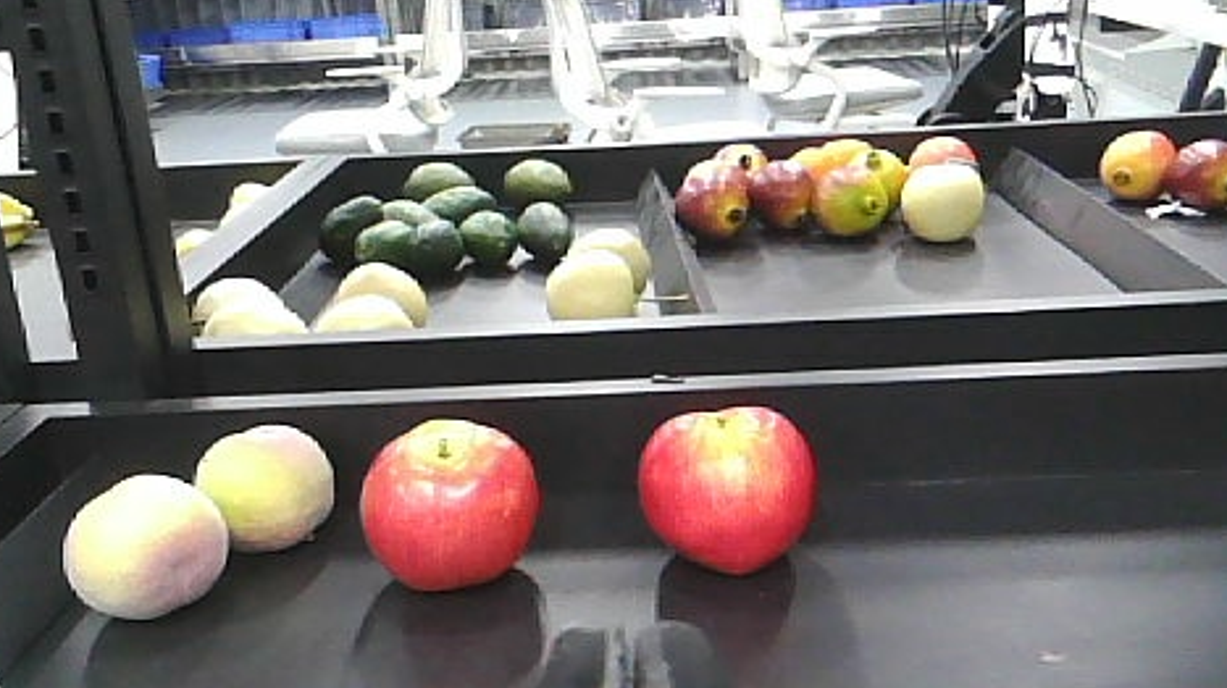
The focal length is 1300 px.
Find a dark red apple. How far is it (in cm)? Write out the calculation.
Pixel: (729, 479)
Opposite edges: (639, 491), (815, 491)
Span in pixels = 815 - 639 = 176 px
Physical span: about 9.7 cm
Distance = focal length * physical span / span in pixels = 1300 * 9.7 / 176 = 71.6 cm
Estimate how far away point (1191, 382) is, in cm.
79.4
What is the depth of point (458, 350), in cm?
91.5
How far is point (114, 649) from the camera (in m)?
0.692
